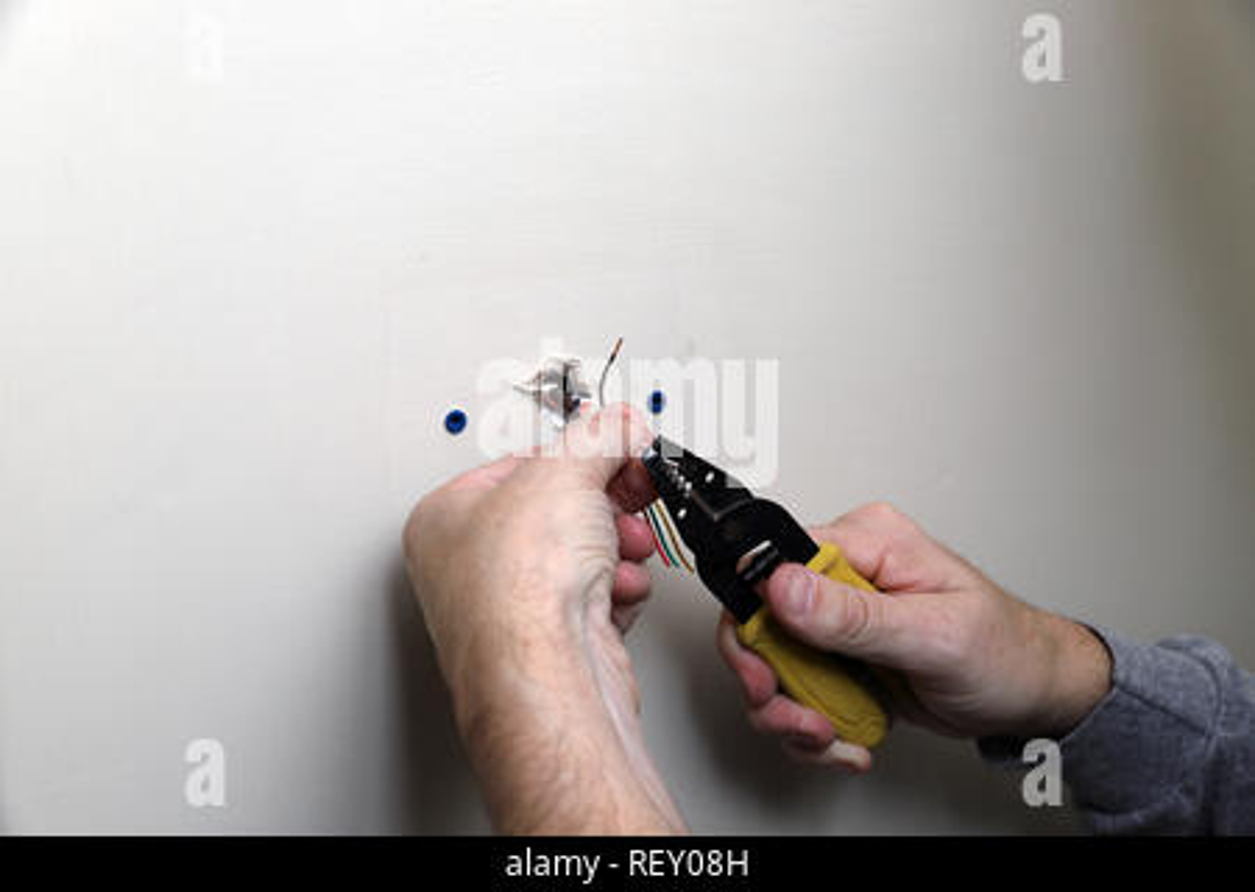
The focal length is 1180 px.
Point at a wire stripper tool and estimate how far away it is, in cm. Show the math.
Pixel: (748, 561)
Opposite edges: (662, 439), (879, 740)
Size in the image = √((879 - 662)² + (740 - 439)²) = 371 px
True size ≈ 16.0 cm
Depth = focal length × true size / size in the image = 1180 × 16.0 / 371 = 50.9 cm
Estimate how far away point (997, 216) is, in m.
0.658
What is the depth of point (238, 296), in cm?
48.8
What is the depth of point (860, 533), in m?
0.575
